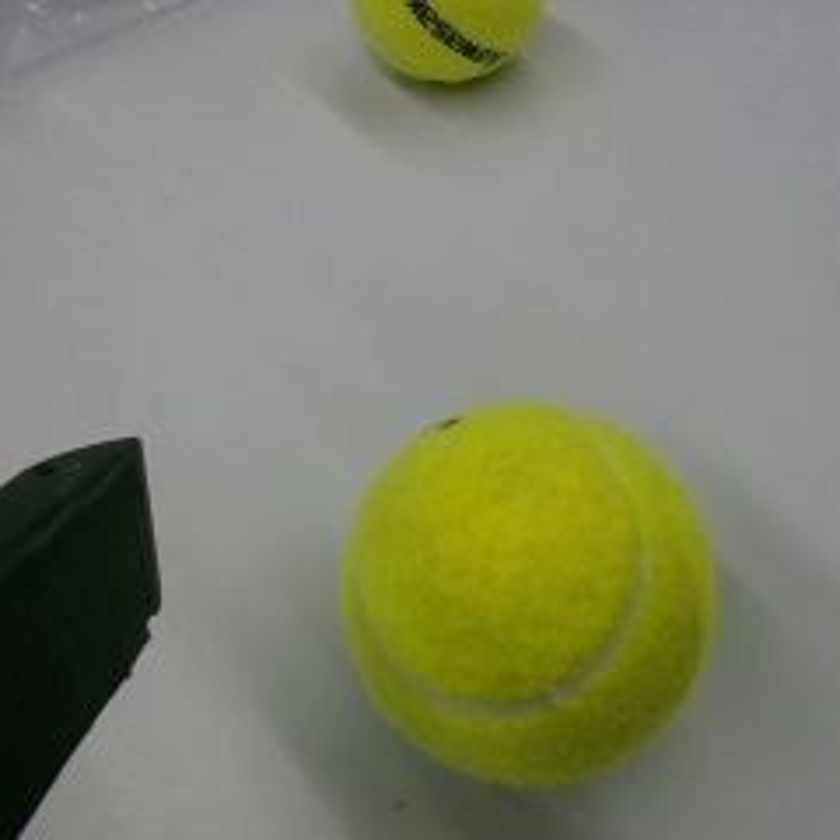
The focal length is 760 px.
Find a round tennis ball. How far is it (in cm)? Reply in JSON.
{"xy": [526, 575], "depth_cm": 10.6}
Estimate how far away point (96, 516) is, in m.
0.076
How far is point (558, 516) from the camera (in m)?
0.109
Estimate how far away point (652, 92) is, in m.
0.268
